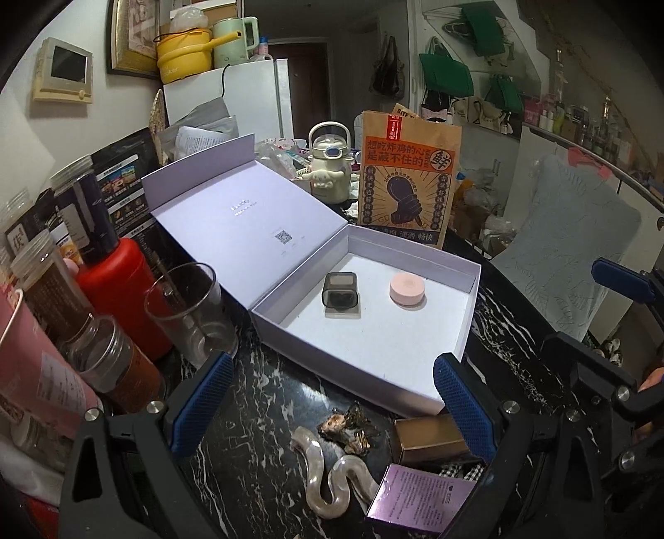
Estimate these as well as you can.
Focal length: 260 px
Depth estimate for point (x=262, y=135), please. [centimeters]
89 cm.

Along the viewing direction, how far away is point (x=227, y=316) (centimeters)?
27 cm.

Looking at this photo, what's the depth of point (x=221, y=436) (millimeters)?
212 mm.

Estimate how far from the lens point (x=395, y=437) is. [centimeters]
19 cm.

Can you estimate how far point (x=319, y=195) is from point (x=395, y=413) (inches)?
19 in.

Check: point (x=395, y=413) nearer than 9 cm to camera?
No.

